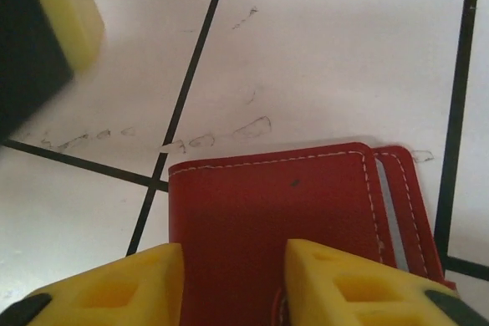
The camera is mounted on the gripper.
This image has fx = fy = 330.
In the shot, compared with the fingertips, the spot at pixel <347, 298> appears lower.
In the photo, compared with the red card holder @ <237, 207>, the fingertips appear lower.
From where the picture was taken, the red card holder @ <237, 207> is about 4.1 in away.
